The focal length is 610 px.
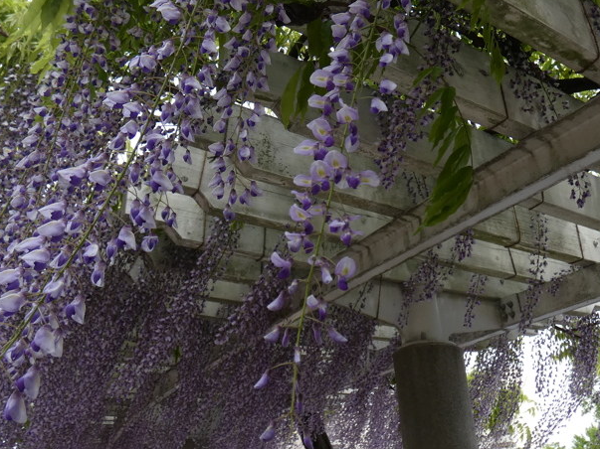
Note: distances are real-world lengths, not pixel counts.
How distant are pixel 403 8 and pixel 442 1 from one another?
1.22 ft

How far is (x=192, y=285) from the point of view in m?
3.82

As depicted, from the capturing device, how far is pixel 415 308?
4680mm

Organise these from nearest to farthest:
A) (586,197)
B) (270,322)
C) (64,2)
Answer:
(64,2), (586,197), (270,322)

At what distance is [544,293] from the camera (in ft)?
15.6

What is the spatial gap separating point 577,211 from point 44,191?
279cm

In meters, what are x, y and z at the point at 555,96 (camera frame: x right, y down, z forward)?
(1.17, -0.59, 2.81)

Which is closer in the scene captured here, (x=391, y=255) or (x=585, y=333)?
(x=391, y=255)

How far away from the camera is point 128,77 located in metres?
2.15

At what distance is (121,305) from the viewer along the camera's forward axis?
434cm

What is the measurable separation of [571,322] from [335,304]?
111 inches

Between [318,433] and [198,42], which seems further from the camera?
[318,433]

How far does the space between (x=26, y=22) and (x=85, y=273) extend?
192 centimetres

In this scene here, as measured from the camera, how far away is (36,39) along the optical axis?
2936 mm

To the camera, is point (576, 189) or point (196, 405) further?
point (196, 405)

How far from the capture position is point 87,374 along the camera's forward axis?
184 inches

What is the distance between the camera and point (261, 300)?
3.85 m

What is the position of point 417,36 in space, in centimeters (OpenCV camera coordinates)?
(48, -77, 247)

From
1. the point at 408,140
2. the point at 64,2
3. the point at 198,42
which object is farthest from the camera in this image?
the point at 408,140

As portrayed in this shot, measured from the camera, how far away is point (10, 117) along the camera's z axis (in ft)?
10.1

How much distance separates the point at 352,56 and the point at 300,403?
880mm

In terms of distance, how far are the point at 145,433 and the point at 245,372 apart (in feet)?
12.1

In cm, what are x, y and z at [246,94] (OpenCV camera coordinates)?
(-15, -37, 175)
